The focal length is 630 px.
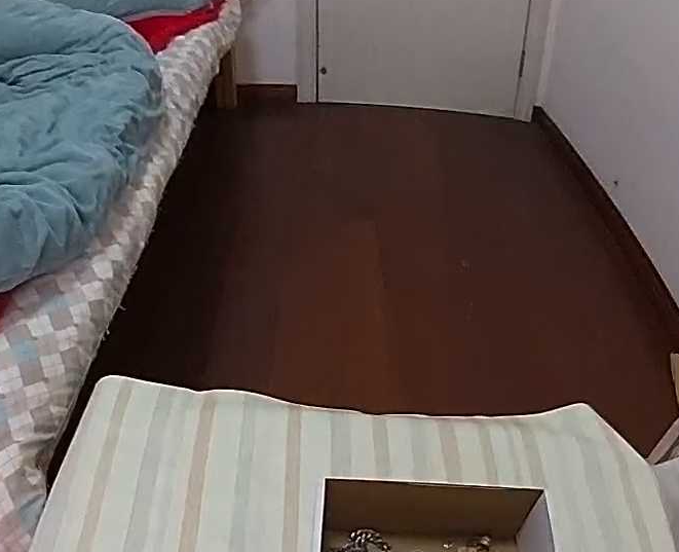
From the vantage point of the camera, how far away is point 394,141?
7.237ft

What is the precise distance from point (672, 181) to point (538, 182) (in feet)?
2.06

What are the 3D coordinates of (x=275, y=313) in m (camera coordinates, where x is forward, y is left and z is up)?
(1.383, 0.140, -0.081)

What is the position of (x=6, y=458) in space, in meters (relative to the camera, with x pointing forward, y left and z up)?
(0.499, 0.303, -0.158)

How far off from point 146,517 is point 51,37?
1087 mm

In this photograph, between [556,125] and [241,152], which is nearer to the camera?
[241,152]

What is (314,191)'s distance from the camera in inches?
72.96

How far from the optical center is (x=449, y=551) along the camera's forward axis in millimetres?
471

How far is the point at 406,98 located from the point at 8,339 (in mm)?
2116

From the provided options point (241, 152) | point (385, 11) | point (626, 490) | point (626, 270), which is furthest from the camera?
point (385, 11)

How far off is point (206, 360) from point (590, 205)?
1.39 meters

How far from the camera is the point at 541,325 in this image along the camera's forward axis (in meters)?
1.44

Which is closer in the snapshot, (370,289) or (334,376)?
(334,376)

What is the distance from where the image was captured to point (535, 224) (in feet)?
5.99

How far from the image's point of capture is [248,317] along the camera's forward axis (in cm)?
136.7

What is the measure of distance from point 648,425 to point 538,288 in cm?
46.4

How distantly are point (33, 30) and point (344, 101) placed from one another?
4.824ft

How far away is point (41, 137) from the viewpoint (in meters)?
0.84

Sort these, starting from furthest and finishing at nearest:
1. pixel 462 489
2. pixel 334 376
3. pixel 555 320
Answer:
pixel 555 320, pixel 334 376, pixel 462 489

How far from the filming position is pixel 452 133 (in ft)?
7.64

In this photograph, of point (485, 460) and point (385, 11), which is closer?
point (485, 460)

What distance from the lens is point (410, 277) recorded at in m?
1.54

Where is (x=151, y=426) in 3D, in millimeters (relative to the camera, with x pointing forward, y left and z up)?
(554, 174, -137)
